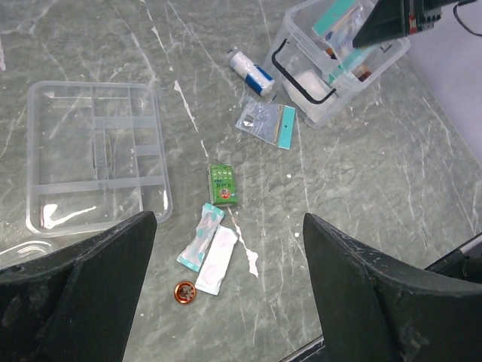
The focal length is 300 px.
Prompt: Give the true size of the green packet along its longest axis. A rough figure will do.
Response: 0.06 meters

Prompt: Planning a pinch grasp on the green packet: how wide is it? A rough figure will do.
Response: 0.04 meters

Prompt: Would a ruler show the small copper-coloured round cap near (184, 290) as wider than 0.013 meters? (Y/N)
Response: Y

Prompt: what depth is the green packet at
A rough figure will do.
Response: 0.40 meters

